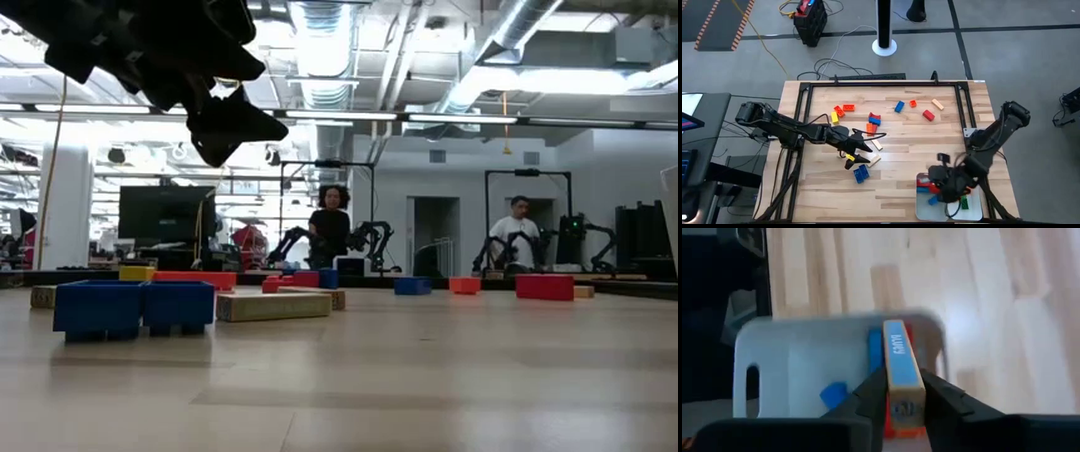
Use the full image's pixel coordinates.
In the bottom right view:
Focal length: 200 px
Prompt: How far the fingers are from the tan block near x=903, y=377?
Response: About 22mm straight-line.

